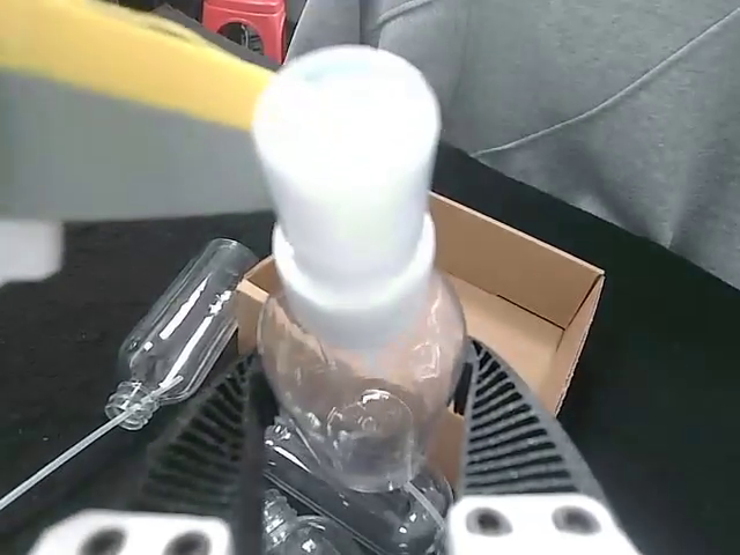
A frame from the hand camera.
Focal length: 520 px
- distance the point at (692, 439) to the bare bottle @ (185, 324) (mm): 284
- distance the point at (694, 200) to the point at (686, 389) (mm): 177
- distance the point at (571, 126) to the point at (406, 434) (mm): 382
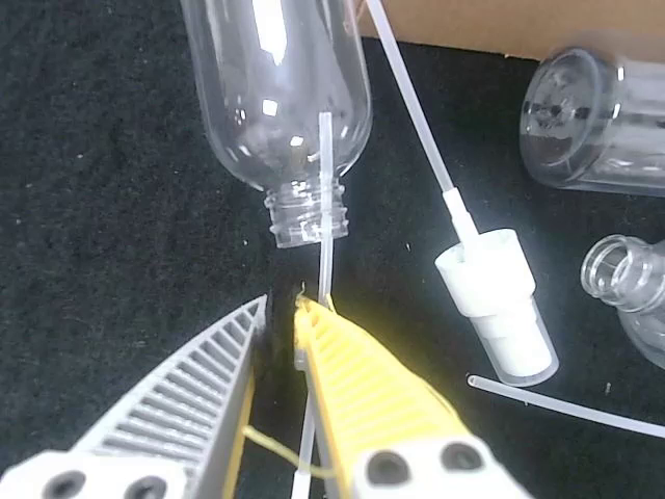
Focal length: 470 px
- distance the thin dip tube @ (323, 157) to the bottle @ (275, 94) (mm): 19
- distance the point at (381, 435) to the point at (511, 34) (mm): 124
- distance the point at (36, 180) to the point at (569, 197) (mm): 168
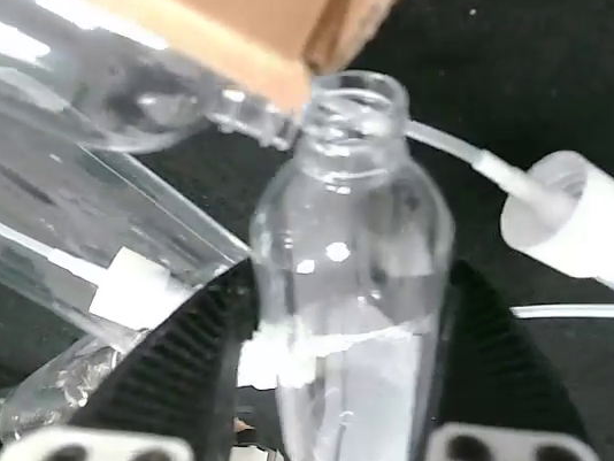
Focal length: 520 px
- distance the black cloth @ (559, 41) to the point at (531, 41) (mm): 5
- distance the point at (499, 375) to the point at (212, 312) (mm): 58
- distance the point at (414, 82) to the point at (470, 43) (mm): 14
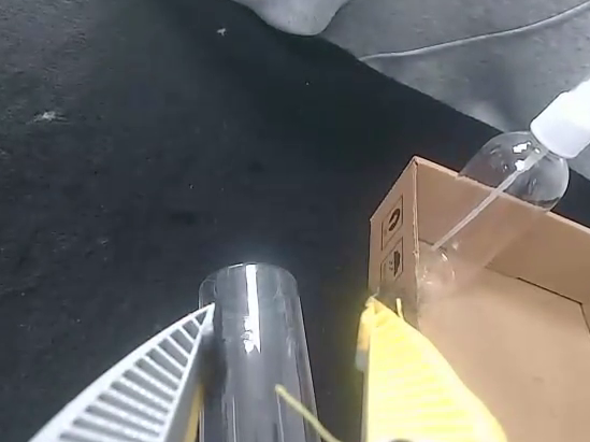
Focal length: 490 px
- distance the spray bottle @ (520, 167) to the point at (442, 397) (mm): 163
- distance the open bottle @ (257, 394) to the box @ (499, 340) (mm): 171
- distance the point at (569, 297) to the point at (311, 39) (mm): 284
